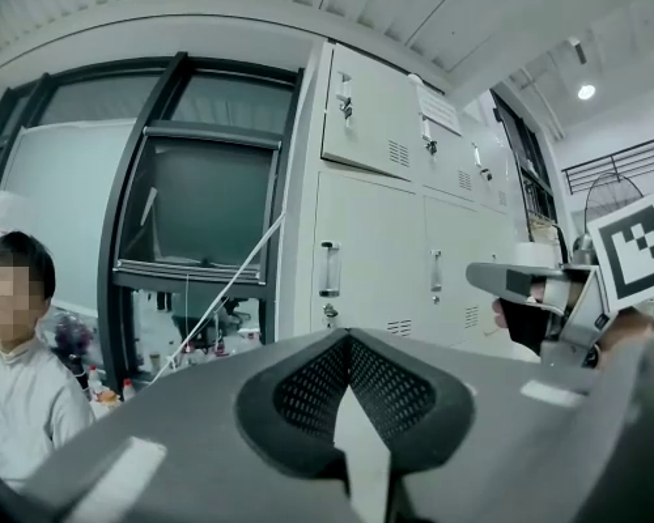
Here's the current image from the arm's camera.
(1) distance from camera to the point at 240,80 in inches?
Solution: 42.1 inches
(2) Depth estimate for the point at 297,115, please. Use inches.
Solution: 39.4 inches
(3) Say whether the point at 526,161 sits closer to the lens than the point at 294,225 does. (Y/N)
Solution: N
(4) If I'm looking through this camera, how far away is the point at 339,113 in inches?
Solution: 15.0 inches
